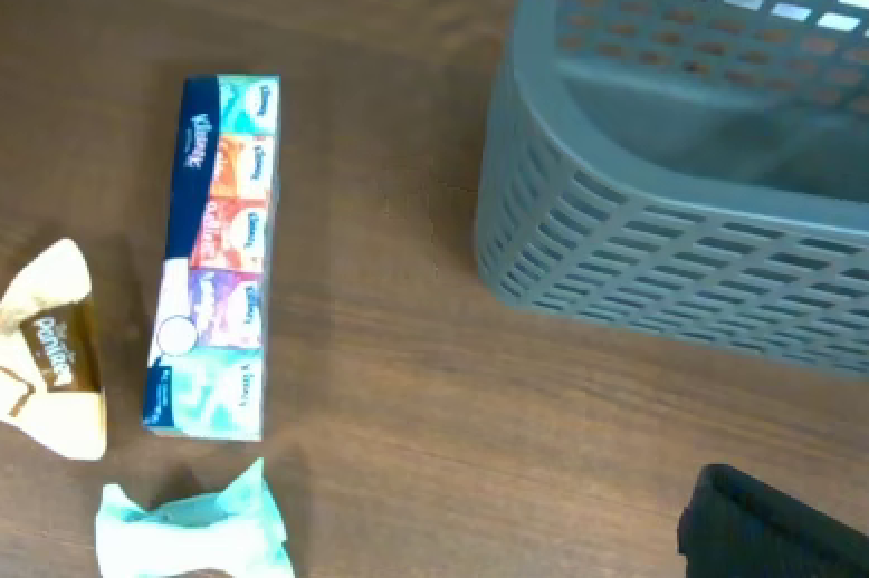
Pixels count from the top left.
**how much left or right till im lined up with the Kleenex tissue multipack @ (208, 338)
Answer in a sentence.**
Lining my fingers up with the Kleenex tissue multipack @ (208, 338) takes a sideways move of 3.3 in left.

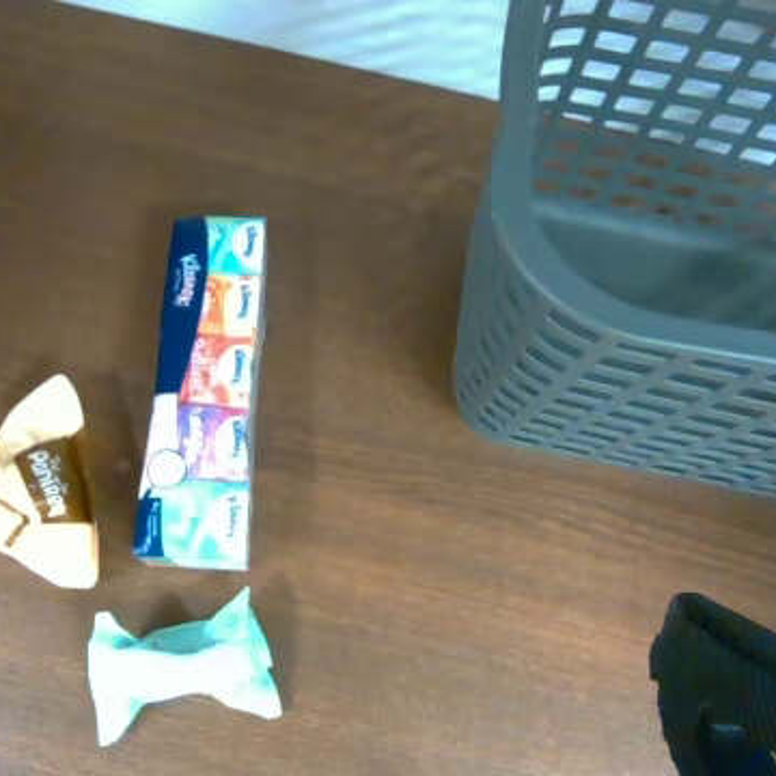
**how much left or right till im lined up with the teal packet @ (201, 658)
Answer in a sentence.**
Lining my fingers up with the teal packet @ (201, 658) takes a sideways move of 2.9 in left.

